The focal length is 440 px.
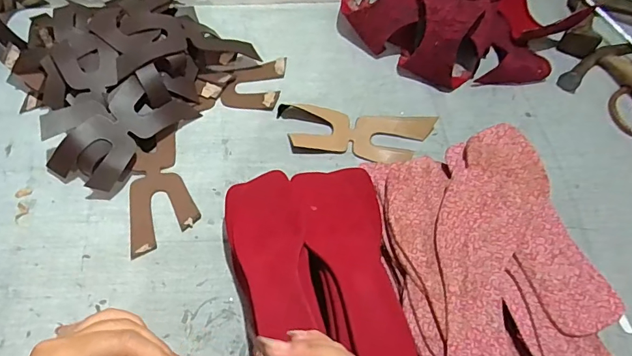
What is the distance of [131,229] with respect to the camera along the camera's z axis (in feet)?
1.674

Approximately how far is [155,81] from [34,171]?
195 mm

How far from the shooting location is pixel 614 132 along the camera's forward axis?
2.359ft

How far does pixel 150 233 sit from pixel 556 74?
0.652 meters

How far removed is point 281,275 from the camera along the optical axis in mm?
427

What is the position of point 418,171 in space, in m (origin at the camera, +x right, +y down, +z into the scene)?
(0.119, -0.007, 0.557)

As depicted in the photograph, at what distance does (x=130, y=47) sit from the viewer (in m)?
0.573

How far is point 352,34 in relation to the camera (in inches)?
28.83

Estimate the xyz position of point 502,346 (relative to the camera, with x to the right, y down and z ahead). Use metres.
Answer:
(0.180, 0.169, 0.460)

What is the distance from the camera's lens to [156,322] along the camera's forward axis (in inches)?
18.38

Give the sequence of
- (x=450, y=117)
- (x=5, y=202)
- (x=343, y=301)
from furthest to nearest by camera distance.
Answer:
(x=450, y=117) → (x=5, y=202) → (x=343, y=301)

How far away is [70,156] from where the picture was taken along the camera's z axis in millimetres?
507

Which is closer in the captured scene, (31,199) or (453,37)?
(31,199)

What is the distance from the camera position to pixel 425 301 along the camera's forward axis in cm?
49.1

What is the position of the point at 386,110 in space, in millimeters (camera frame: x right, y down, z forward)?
(97, -96, 673)

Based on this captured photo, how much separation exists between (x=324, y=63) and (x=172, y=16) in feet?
0.774

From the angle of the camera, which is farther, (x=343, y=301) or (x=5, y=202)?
(x=5, y=202)

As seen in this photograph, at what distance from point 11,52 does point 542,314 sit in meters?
0.714

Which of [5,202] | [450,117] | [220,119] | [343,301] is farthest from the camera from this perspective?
[450,117]

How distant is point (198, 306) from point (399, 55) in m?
0.486

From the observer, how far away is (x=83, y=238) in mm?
494

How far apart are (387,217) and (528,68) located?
353 mm

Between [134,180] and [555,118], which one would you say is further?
[555,118]
